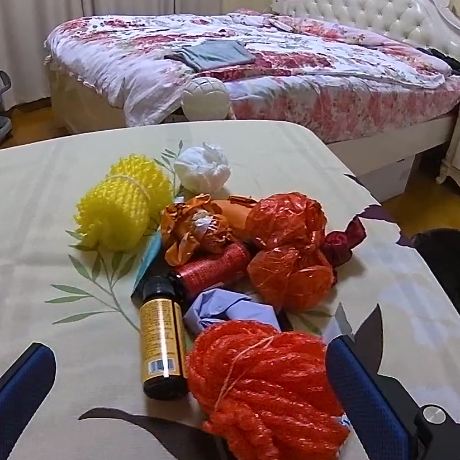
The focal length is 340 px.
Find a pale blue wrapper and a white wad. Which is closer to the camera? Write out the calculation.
Pale blue wrapper: pixel (229, 309), depth ≈ 18.6 cm
White wad: pixel (202, 167), depth ≈ 27.6 cm
Depths: 18.6 < 27.6
Answer: pale blue wrapper
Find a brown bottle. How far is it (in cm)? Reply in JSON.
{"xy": [163, 346], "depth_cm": 16.6}
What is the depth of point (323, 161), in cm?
36.1
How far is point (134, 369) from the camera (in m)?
0.18
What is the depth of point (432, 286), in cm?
22.2
